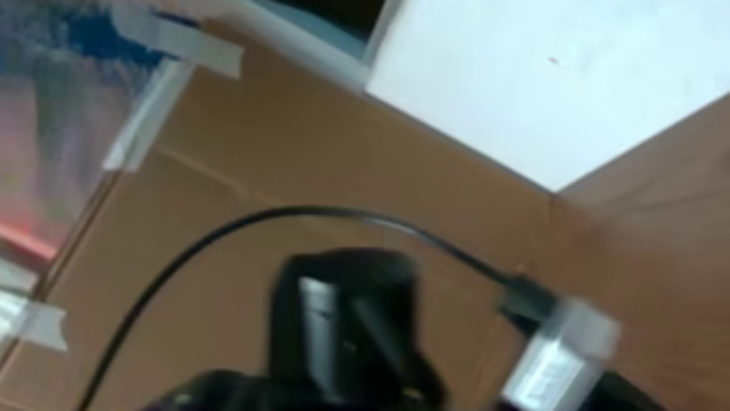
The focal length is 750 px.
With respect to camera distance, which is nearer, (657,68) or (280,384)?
(280,384)

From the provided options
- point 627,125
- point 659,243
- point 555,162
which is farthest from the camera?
point 555,162

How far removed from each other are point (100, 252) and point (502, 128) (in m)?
0.583

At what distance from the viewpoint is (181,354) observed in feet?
3.512

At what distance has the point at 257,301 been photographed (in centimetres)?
109.9

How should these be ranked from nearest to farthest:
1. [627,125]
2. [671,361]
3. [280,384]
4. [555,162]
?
[280,384]
[671,361]
[627,125]
[555,162]

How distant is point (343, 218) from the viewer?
3.717ft

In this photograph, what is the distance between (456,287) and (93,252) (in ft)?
1.671

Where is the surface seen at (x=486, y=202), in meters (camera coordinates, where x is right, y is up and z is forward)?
(0.196, 0.005, 1.186)

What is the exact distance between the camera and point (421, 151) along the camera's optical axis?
3.899 ft

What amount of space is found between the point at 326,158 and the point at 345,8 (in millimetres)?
245

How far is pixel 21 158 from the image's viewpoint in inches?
44.09

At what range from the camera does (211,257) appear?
1103mm

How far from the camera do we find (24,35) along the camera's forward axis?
115.8 centimetres

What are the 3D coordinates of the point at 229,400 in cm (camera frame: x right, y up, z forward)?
(-6.2, -9.4, 37.5)

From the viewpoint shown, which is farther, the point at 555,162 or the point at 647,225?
the point at 555,162

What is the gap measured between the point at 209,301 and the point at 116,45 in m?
0.400

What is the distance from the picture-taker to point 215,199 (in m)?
1.131

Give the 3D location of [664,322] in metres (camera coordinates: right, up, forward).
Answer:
(0.276, -0.108, 0.657)

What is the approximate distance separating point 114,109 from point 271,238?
288 mm

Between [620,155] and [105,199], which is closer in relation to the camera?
[620,155]

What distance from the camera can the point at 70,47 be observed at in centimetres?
116.2

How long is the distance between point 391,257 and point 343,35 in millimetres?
888
